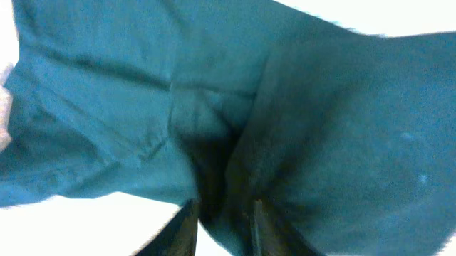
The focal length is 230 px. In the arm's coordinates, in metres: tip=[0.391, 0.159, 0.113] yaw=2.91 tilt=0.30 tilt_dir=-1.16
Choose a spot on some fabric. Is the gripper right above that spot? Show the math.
Fabric: at (222, 102)
Going straight down, the gripper lands at: (247, 149)
Error right in the image ~ -0.023 m
Error up in the image ~ 0.036 m
Image right, in the arm's axes = (cos(yaw), sin(yaw)) = (cos(2.91), sin(2.91)) = (-0.973, 0.230)
Image up, in the arm's axes = (-sin(yaw), cos(yaw)) = (-0.230, -0.973)
Move = error right * image right + error up * image up = -0.023 * (-0.973, 0.230) + 0.036 * (-0.230, -0.973) = (0.014, -0.040) m
Goal = tip + move = (0.391, 0.159) + (0.014, -0.040) = (0.405, 0.119) m
Length of the move = sqrt(0.014**2 + (-0.040)**2) = 0.042 m
Lined up (within 0.02 m)? 0.042 >= 0.02, so no
